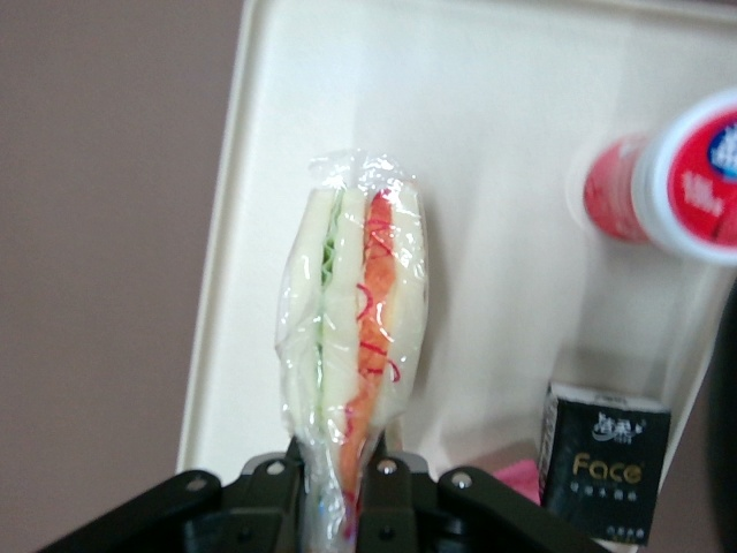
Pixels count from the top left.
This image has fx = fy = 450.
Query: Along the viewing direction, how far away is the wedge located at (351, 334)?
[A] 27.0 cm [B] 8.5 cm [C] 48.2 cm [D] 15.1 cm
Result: D
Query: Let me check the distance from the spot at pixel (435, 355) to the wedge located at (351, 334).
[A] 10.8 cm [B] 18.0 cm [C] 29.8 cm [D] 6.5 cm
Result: A
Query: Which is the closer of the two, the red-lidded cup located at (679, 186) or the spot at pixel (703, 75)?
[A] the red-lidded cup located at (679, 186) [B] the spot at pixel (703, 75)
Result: A
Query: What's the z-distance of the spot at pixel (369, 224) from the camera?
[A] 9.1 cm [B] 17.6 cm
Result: B
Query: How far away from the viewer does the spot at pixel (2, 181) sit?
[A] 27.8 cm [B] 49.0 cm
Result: A
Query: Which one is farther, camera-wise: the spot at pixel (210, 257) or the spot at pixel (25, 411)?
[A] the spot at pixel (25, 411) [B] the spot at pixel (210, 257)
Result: A
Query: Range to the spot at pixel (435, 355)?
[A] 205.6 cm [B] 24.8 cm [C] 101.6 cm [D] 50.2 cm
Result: B
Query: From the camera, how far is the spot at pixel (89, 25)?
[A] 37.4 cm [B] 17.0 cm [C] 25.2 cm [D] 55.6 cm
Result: C
